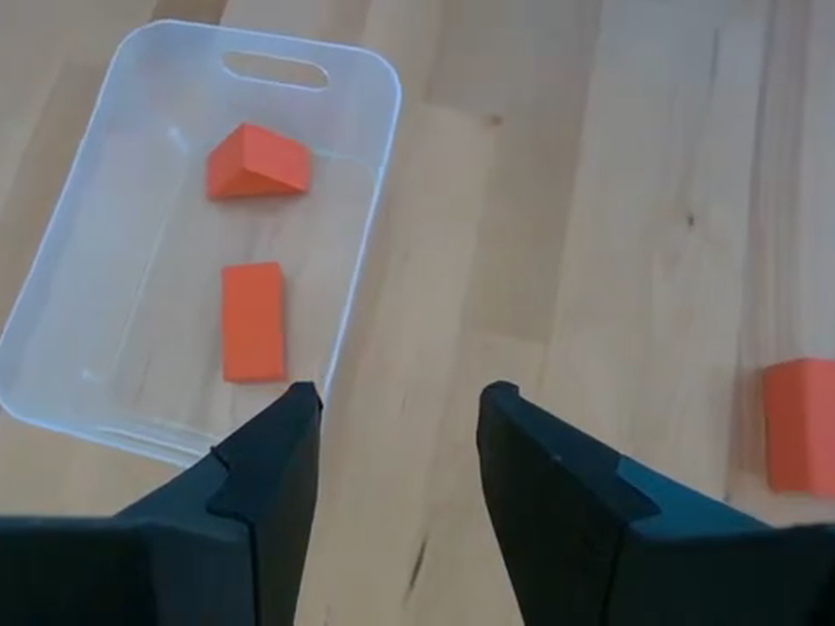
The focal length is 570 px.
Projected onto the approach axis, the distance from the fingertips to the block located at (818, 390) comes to 5.3 inches.
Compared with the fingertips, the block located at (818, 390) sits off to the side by 8.2 inches to the right.
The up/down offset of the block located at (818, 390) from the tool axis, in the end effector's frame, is 2.5 inches down.
